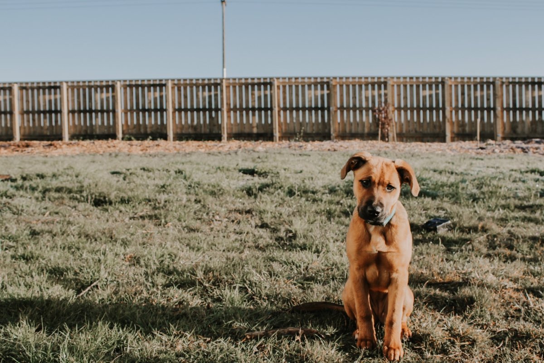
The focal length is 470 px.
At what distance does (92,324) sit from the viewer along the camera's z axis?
101 inches

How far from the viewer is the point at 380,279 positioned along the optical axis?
2.39m

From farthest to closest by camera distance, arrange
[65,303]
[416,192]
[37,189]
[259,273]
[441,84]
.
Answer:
[441,84] → [37,189] → [259,273] → [65,303] → [416,192]

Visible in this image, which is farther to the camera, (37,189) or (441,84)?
(441,84)

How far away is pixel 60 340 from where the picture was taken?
2377 millimetres

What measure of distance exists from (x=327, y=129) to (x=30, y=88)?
938 cm

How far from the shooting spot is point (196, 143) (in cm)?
1288

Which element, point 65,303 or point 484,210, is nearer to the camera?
point 65,303

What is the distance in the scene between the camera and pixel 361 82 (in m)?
13.9

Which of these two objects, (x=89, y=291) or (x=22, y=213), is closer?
(x=89, y=291)

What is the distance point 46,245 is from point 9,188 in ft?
7.53

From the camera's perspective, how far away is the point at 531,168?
24.4 feet

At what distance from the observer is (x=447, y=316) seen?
2814 mm

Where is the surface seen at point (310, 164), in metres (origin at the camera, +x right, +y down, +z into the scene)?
(0.63, -0.27, 7.71)

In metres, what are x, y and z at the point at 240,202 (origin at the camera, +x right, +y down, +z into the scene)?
(-0.36, 0.24, 5.36)

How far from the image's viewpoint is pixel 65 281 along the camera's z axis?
3.23 m

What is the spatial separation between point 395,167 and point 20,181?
5412mm

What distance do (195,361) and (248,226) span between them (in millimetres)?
2335

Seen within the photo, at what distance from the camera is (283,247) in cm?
405

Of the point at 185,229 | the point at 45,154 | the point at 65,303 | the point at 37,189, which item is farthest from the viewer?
the point at 45,154

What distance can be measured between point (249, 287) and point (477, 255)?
203 cm

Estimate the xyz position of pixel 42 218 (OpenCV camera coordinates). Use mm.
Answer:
(-2337, 377, 4762)

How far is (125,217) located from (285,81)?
9.95m
